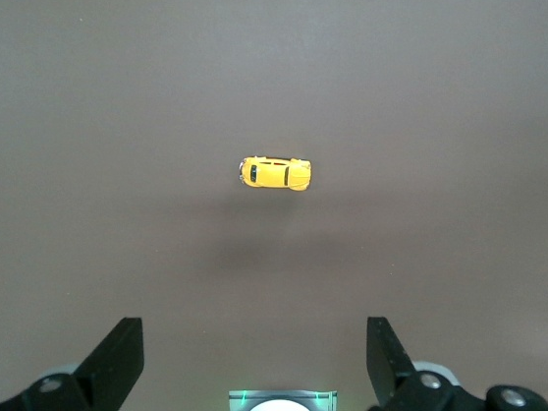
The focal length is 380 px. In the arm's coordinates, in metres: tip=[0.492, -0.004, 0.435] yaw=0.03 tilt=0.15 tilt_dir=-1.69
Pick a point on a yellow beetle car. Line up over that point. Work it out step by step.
Yellow beetle car: at (260, 172)
Where the gripper would land: (279, 153)
Gap right in the image: about -0.028 m
Gap up in the image: about -0.022 m
Image right, in the arm's axes = (cos(yaw), sin(yaw)) = (cos(0.03), sin(0.03)) = (1.000, 0.030)
Image up, in the arm's axes = (-sin(yaw), cos(yaw)) = (-0.030, 1.000)
Move = gap right * image right + gap up * image up = -0.028 * (1.000, 0.030) + (-0.022) * (-0.030, 1.000) = (-0.027, -0.023) m
New position = tip + move = (0.492, -0.004) + (-0.027, -0.023) = (0.465, -0.027) m
Length of the move = sqrt((-0.027)^2 + (-0.023)^2) = 0.035 m
Lined up to begin with (within 0.02 m)? 0.035 >= 0.02, so no
